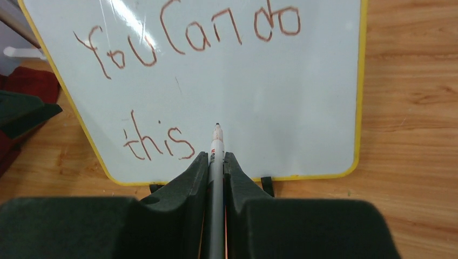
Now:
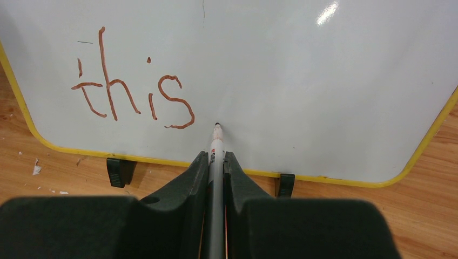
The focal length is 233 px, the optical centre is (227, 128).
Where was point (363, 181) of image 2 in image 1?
[327, 173]
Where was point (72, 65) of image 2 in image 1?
[121, 133]
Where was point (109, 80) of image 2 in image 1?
[141, 137]
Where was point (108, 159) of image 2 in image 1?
[150, 185]
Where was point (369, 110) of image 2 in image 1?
[304, 123]
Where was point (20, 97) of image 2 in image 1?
[99, 156]
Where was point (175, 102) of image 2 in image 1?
[180, 142]
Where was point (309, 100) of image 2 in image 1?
[260, 125]
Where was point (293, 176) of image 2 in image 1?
[269, 178]
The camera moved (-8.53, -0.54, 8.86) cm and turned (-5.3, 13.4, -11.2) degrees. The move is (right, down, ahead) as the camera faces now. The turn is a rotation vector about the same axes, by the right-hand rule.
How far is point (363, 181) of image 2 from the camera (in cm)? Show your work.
Match in image 1: (327, 173)
Lens distortion: small
Corrected for the turn = (327, 173) rotated by (5.3, -13.4, 11.2) degrees = (259, 161)
Disparity in x = 259 - 363 = -104 px
Pixels from centre = 259 - 227 = 32 px
Depth = (focal length * move right - pixels from centre * move ahead) / disparity = (233 * (-8.53) - 32 * 8.86) / (-104) = (-1987.49 - 283.52) / (-104) = -2271.01 / (-104) = 21.8 cm
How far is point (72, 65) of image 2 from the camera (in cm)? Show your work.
Match in image 1: (121, 133)
Lens distortion: small
Corrected for the turn = (121, 133) rotated by (5.3, -13.4, 11.2) degrees = (49, 81)
Disparity in x = 49 - 72 = -23 px
Pixels from centre = 49 - 227 = -178 px
Depth = (focal length * move right - pixels from centre * move ahead) / disparity = (233 * (-8.53) - (-178) * 8.86) / (-23) = (-1987.49 - (-1577.08)) / (-23) = -410.41 / (-23) = 17.8 cm
